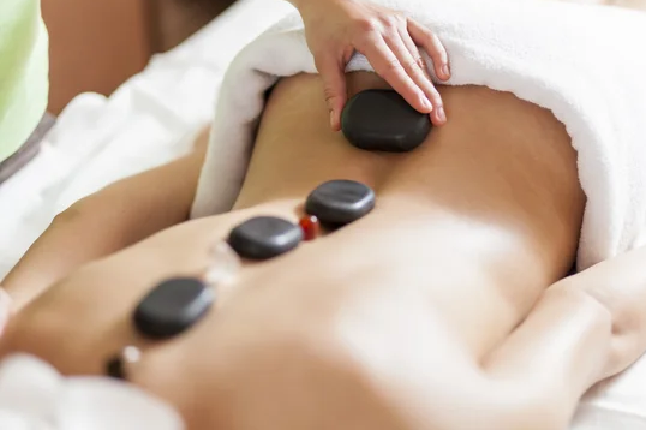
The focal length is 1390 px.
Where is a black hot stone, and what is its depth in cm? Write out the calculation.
Location: (383, 123)
Opposite edges: (342, 114), (429, 131)
Span in pixels = sqrt((429 - 342)**2 + (131 - 114)**2) = 89 px
Physical span ~ 8.0 cm
Depth = focal length * physical span / span in pixels = 1390 * 8.0 / 89 = 124.9 cm
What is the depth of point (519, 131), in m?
1.276
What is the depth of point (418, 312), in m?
1.086
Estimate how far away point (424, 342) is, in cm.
106.1
